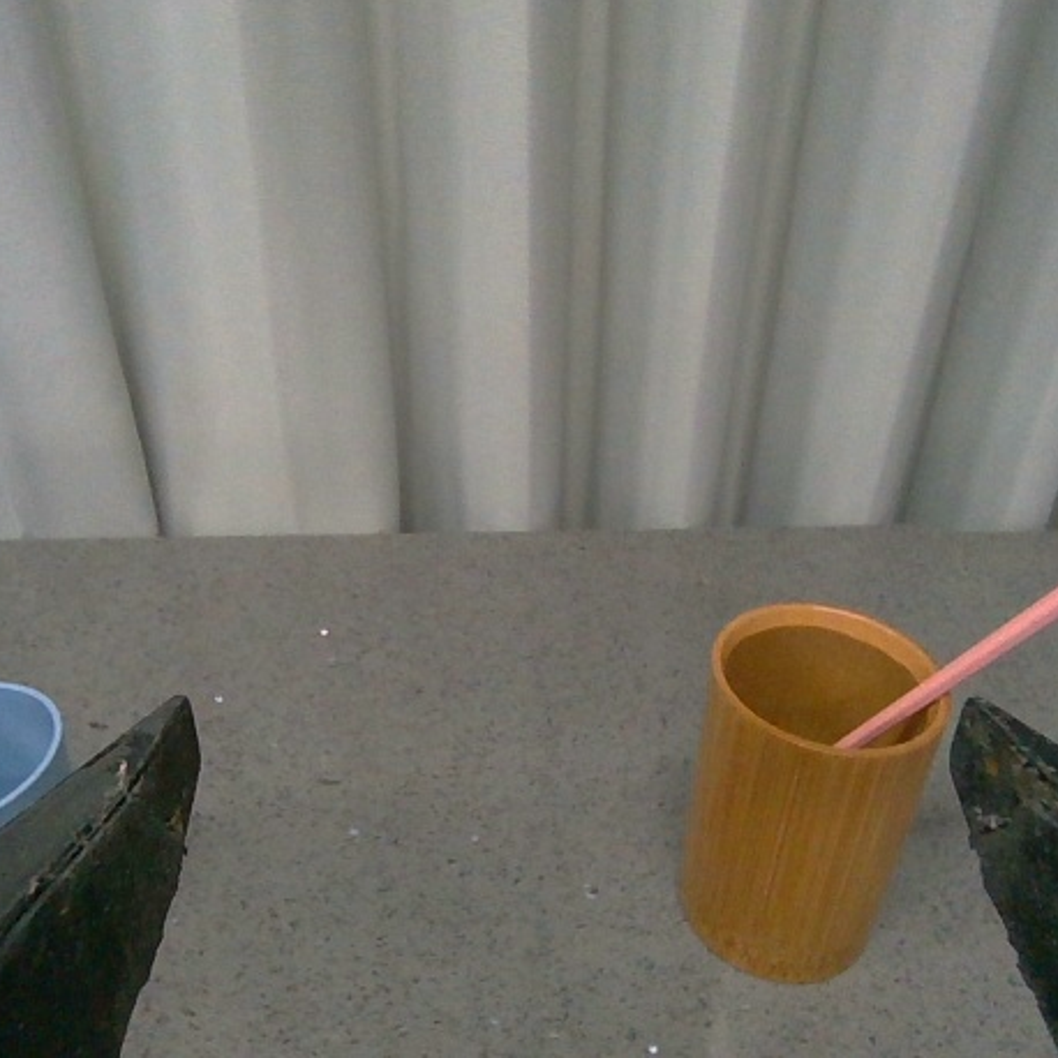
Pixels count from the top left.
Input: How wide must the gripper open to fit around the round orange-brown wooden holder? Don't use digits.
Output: Eight centimetres.
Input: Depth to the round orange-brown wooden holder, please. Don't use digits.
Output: Thirty-three centimetres.
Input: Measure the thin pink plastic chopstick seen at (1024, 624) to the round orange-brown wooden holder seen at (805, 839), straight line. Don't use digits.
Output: Ten centimetres.
